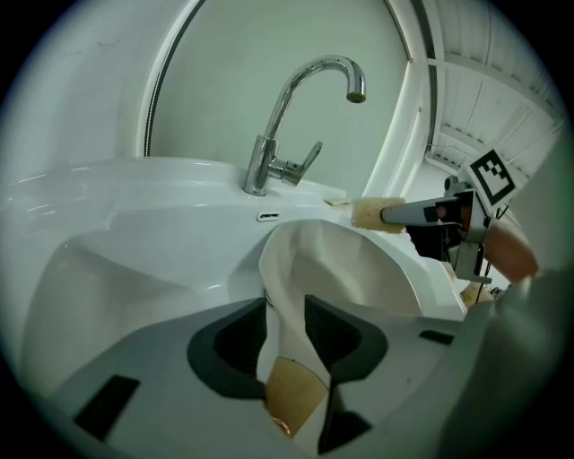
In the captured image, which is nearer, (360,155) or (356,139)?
(356,139)

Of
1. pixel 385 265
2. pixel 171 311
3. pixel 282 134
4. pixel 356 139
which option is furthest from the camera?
pixel 356 139

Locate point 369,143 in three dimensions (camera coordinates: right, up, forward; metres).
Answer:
(0.618, 0.646, 0.830)

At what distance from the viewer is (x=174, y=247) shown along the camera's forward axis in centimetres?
14.4

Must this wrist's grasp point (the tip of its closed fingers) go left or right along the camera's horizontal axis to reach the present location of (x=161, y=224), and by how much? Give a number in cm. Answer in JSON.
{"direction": "left", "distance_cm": 15.4}

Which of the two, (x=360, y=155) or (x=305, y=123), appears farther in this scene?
(x=360, y=155)

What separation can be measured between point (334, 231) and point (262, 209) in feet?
0.67

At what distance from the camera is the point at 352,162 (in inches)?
31.86

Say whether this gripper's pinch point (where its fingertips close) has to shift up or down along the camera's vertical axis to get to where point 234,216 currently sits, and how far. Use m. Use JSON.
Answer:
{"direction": "up", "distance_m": 0.073}

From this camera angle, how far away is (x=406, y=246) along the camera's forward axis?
0.36 metres

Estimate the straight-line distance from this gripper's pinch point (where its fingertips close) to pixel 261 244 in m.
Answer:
0.16

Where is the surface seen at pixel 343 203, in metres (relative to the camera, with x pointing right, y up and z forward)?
(0.223, 0.105, 0.510)

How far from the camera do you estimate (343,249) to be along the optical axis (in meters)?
0.33

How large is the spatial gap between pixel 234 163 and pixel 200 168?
19.9 centimetres

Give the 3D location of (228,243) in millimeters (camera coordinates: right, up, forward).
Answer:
(-93, -22, 205)

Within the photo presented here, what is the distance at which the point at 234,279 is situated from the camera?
0.758ft

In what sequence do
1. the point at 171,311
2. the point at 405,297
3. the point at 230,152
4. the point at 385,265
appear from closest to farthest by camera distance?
the point at 171,311 < the point at 405,297 < the point at 385,265 < the point at 230,152

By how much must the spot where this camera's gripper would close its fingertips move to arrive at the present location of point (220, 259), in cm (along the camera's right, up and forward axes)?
(-11.5, 0.5, 9.3)

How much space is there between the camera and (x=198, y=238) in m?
0.17

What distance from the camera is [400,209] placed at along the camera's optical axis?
0.491ft

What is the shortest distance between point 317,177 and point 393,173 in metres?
0.96

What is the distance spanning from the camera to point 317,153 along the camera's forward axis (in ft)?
0.63

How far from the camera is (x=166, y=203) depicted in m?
0.13

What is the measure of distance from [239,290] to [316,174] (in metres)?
0.62

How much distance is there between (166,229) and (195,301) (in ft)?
0.38

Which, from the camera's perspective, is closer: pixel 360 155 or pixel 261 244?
pixel 261 244

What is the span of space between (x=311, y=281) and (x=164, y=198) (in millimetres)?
297
